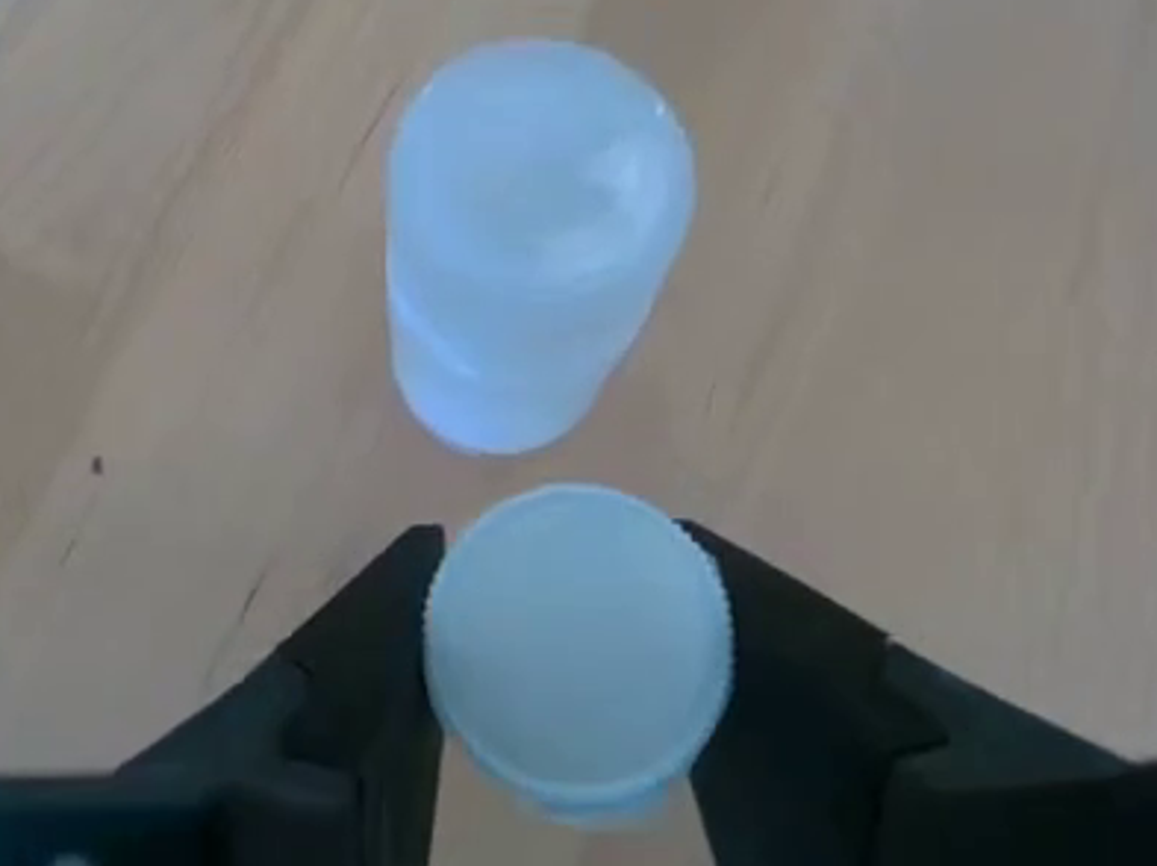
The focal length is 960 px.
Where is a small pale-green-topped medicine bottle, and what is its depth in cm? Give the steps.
Position in the image: (575, 640)
Edges: (459, 534), (698, 753)
Size in the image = √((698 − 459)² + (753 − 534)²) = 324 px
True size ≈ 2.7 cm
Depth = focal length × true size ÷ size in the image = 960 × 2.7 ÷ 324 = 8.0 cm
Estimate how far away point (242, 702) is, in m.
0.07
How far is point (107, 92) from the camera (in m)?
0.17
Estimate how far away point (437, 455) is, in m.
0.15
